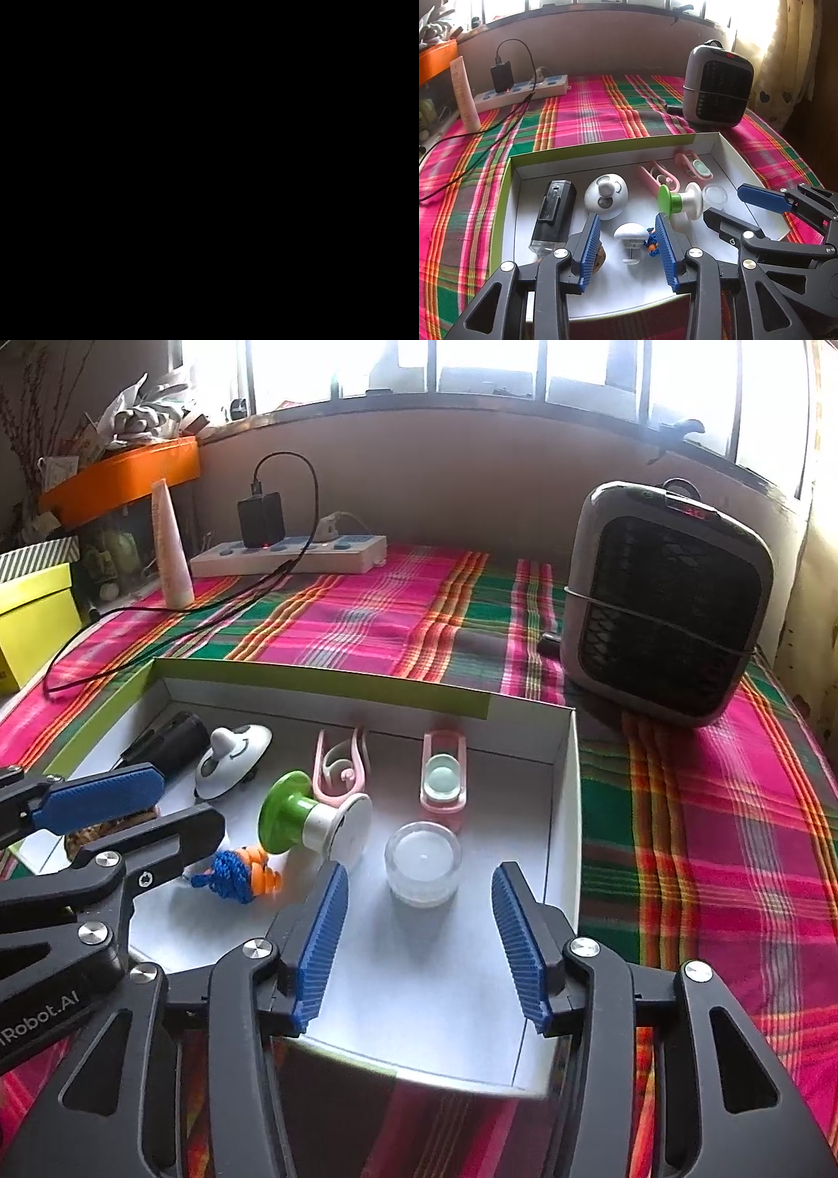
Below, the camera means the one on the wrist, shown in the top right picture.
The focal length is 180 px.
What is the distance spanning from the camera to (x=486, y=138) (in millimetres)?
232

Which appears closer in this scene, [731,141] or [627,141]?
[627,141]

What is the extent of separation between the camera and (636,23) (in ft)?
1.32

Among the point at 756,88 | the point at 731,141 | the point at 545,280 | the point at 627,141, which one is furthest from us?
the point at 756,88

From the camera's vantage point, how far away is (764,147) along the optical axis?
0.873 ft

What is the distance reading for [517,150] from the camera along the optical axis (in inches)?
8.40

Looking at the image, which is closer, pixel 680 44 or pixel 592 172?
pixel 592 172

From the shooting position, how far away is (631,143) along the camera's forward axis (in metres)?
0.18

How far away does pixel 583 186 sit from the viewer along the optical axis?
0.585 feet

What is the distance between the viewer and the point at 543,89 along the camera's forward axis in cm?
32.2

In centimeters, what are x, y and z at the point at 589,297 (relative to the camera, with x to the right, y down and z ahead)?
(-2.8, 9.2, 10.8)

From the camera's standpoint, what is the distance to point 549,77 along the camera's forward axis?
0.40 meters

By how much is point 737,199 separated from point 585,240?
169 mm

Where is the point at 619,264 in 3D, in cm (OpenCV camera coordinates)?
(-0.7, 7.2, 12.8)

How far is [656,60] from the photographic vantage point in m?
0.49

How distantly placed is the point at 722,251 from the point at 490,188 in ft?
0.81

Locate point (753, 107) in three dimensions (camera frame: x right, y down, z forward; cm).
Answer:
(51.9, -26.0, 59.8)

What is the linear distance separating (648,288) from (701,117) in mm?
246

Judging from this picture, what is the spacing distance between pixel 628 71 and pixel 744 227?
20.39 inches

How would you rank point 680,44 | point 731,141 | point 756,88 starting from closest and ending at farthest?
point 731,141
point 680,44
point 756,88

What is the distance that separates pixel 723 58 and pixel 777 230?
0.23 meters

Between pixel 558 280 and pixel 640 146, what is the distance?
153 millimetres

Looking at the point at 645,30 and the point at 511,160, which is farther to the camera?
the point at 645,30
